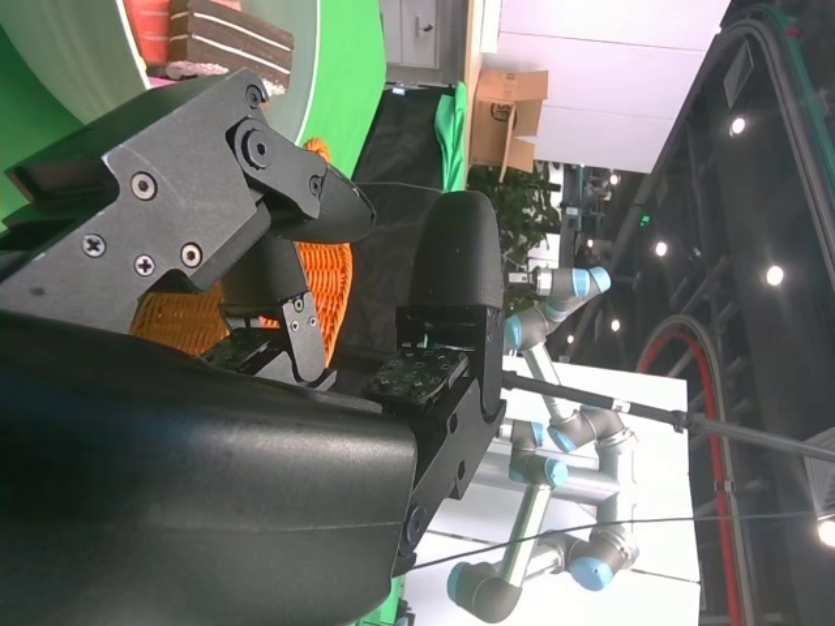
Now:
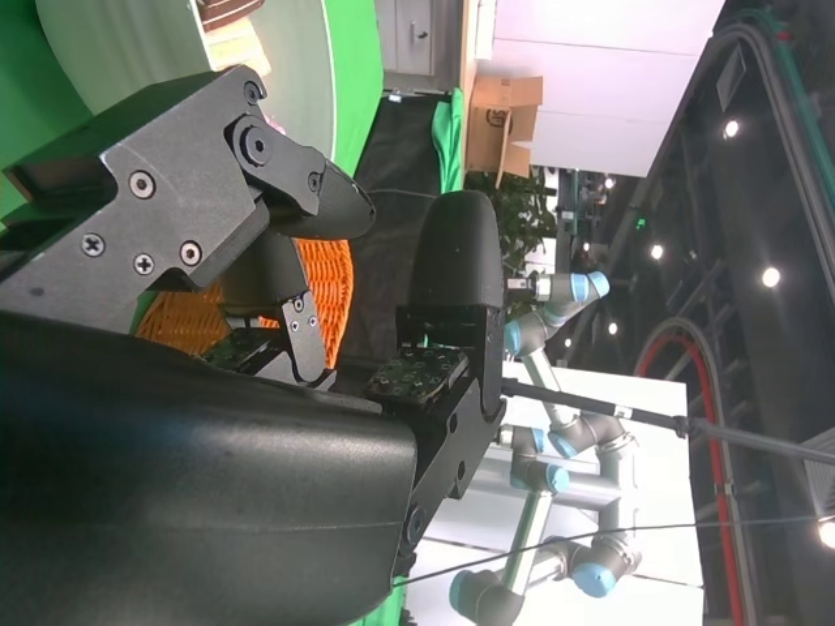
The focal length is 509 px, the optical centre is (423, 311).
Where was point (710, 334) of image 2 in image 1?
[713, 332]
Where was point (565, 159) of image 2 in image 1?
[570, 155]
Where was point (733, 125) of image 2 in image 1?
[740, 122]
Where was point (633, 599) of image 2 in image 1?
[630, 593]
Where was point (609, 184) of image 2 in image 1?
[614, 180]
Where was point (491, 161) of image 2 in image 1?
[494, 155]
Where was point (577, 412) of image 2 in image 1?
[577, 407]
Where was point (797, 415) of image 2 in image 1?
[799, 413]
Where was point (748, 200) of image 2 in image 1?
[753, 197]
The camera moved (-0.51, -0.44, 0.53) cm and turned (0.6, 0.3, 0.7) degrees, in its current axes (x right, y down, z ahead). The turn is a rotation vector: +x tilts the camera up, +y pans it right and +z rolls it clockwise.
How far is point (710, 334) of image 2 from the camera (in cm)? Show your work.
In image 1: (713, 332)
Lens distortion: small
Corrected for the turn = (713, 332) rotated by (-0.6, -0.3, -0.7) degrees = (710, 334)
Parallax in x = 710 - 710 = 0 px, too small to triangulate
Depth by eye ≈ 521.7 cm
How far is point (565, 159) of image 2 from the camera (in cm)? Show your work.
In image 1: (570, 155)
Lens distortion: small
Corrected for the turn = (570, 155) rotated by (-0.6, -0.3, -0.7) degrees = (565, 159)
Parallax in x = 565 - 565 = 0 px, too small to triangulate
Depth by eye ≈ 305.5 cm
